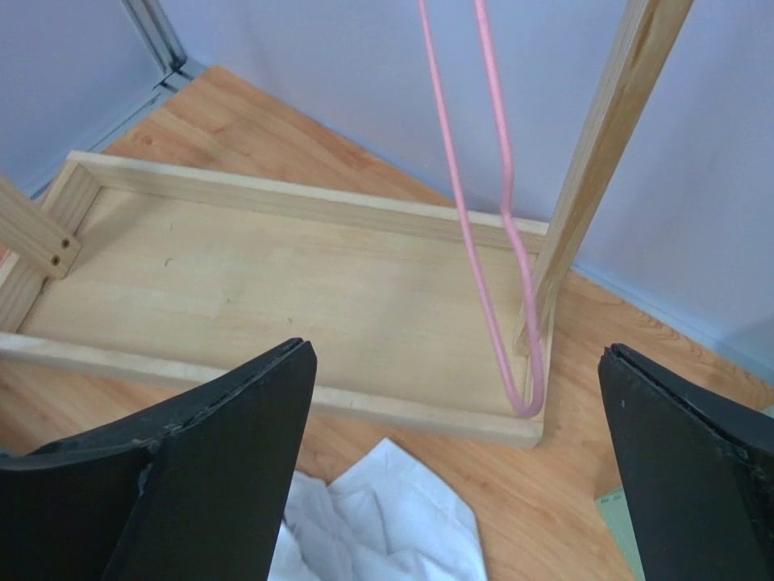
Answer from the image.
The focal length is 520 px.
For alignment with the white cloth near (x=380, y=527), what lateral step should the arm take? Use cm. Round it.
Around 7 cm to the left.
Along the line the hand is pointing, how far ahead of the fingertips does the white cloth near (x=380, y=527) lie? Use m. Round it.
0.05 m forward.
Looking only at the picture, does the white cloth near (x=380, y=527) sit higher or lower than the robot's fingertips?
In the picture, the white cloth near (x=380, y=527) appears lower than the robot's fingertips.
